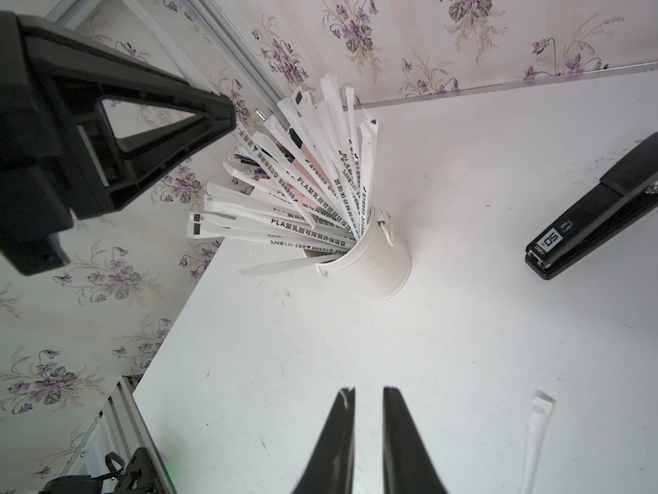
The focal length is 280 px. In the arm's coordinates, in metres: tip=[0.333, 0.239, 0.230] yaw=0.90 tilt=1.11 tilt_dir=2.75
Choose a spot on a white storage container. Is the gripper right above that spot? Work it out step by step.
White storage container: at (370, 260)
Going straight down, the gripper lands at: (481, 424)
Gap right in the image: about -0.067 m
Gap up in the image: about 0.137 m
Image right, in the arm's axes = (cos(yaw), sin(yaw)) = (cos(0.90), sin(0.90)) = (0.622, 0.783)
Image up, in the arm's axes = (-sin(yaw), cos(yaw)) = (-0.783, 0.622)
Move = gap right * image right + gap up * image up = -0.067 * (0.622, 0.783) + 0.137 * (-0.783, 0.622) = (-0.149, 0.033) m
New position = tip + move = (0.333, 0.239) + (-0.149, 0.033) = (0.184, 0.272) m
Distance to move = sqrt((-0.149)^2 + 0.033^2) = 0.153 m
Lined up (within 0.02 m)? 0.153 >= 0.02, so no
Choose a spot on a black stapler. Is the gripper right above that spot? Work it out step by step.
Black stapler: at (606, 200)
Going straight down, the gripper lands at: (481, 424)
Gap right in the image: about 0.149 m
Gap up in the image: about 0.157 m
Image right, in the arm's axes = (cos(yaw), sin(yaw)) = (cos(0.90), sin(0.90)) = (0.622, 0.783)
Image up, in the arm's axes = (-sin(yaw), cos(yaw)) = (-0.783, 0.622)
Move = gap right * image right + gap up * image up = 0.149 * (0.622, 0.783) + 0.157 * (-0.783, 0.622) = (-0.030, 0.214) m
New position = tip + move = (0.333, 0.239) + (-0.030, 0.214) = (0.303, 0.453) m
Distance to move = sqrt((-0.030)^2 + 0.214^2) = 0.216 m
Lined up (within 0.02 m)? 0.216 >= 0.02, so no
